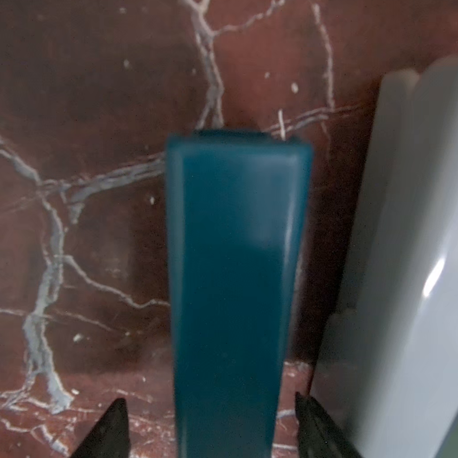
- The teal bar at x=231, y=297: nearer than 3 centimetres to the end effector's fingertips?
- No
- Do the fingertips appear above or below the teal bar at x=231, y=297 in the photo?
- Below
